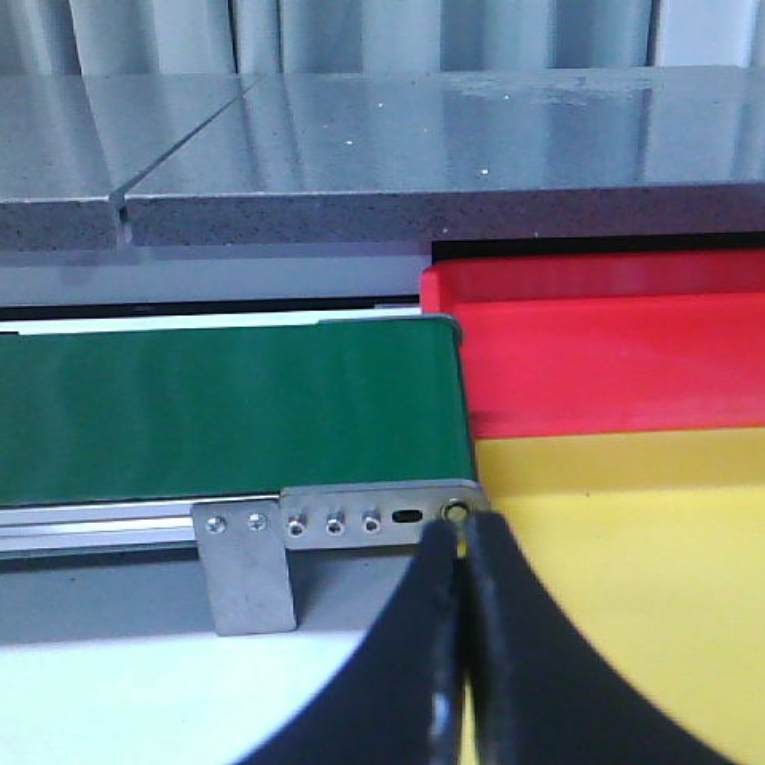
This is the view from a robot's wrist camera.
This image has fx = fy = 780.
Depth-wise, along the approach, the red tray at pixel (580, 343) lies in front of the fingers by 42.8 centimeters.
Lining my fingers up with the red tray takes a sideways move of 8.2 centimeters to the right.
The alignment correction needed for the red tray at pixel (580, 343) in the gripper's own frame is 8.2 centimeters to the right and 11.0 centimeters down.
